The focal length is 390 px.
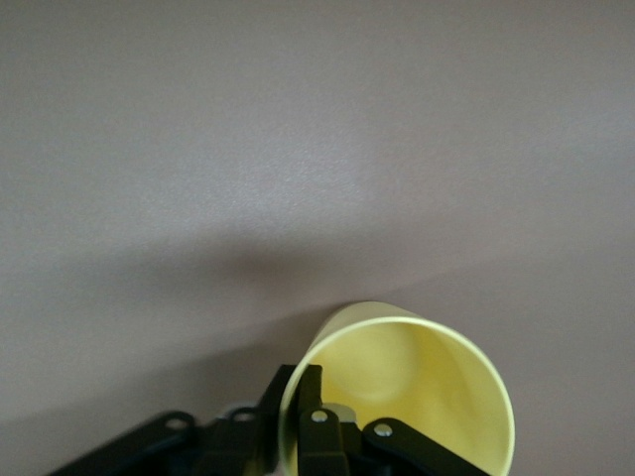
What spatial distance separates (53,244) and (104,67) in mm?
89

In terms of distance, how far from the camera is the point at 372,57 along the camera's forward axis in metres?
0.21

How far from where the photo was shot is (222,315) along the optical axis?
7.82 inches

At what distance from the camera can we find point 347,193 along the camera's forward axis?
20.7 centimetres

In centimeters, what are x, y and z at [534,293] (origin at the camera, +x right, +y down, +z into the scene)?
(12.7, 3.0, 22.8)

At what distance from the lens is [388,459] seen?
0.333 feet

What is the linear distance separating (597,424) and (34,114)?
0.36 meters

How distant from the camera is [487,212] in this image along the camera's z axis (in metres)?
0.22

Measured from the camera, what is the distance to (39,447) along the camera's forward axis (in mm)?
187

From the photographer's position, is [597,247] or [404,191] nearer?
[404,191]

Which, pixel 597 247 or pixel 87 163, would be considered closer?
pixel 87 163

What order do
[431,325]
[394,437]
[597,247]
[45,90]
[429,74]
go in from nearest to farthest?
[394,437] < [431,325] < [45,90] < [429,74] < [597,247]

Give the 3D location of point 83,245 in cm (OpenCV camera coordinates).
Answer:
(-11.6, 0.1, 18.6)

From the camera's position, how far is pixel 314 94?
7.95 inches

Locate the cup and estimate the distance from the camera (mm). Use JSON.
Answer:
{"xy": [416, 386], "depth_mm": 202}

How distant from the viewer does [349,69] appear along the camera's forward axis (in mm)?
205

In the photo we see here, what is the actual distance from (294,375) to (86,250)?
12.5 centimetres

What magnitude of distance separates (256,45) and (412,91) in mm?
87
